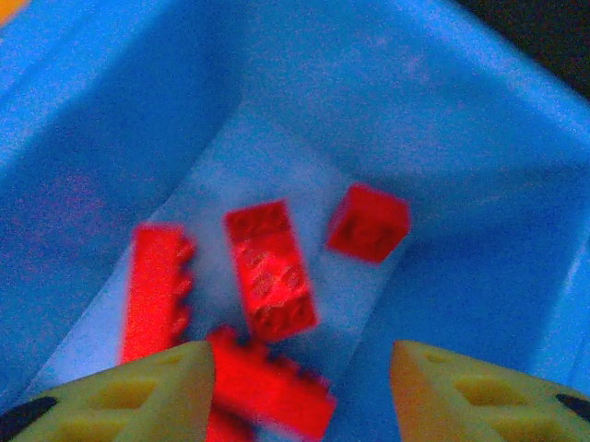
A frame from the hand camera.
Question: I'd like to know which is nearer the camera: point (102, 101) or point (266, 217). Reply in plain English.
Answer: Point (102, 101) is closer to the camera.

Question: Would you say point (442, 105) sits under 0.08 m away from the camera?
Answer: No

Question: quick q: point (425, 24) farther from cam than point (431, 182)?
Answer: No

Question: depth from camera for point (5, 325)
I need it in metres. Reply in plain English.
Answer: About 0.112 m from the camera.

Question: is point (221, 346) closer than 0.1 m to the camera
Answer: No

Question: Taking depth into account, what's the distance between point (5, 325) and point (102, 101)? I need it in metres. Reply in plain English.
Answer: Around 0.079 m.

